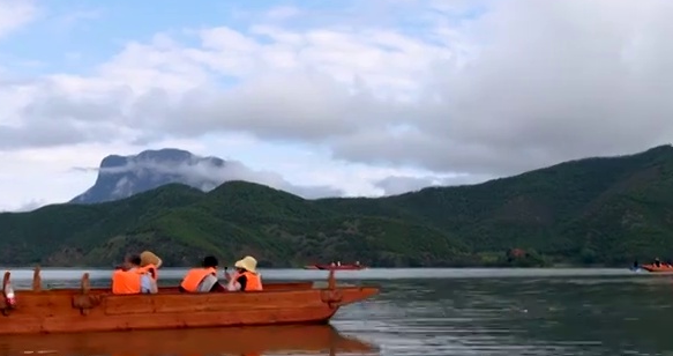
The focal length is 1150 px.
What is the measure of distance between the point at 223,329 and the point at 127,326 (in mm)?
4070

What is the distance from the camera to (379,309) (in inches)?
2165

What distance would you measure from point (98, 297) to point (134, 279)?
186cm

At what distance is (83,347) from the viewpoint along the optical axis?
2849cm

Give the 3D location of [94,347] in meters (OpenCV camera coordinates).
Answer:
(-6.10, 4.28, 28.50)

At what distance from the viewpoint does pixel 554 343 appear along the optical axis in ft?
108

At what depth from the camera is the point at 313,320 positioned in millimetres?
37653

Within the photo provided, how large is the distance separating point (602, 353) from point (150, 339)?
11748 millimetres

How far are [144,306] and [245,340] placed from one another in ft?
10.2

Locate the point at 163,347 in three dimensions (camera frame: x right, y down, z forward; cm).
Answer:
(-438, 431, 2891)

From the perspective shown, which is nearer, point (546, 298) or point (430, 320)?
point (430, 320)

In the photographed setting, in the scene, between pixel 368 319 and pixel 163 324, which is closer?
pixel 163 324

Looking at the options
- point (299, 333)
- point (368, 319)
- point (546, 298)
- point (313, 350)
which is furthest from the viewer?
point (546, 298)

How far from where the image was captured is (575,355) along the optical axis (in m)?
29.2

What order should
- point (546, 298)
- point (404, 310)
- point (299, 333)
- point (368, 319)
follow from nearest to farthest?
point (299, 333) → point (368, 319) → point (404, 310) → point (546, 298)

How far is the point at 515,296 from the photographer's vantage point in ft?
238

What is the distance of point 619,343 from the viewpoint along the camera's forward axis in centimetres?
3333

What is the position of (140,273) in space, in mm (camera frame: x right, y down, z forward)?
(-5894, 2876, 34246)

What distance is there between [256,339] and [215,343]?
2227 mm

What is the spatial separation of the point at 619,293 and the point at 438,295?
39.1 ft

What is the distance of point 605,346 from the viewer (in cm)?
3243

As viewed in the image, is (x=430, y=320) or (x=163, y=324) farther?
(x=430, y=320)

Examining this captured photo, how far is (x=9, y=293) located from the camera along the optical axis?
30169 millimetres
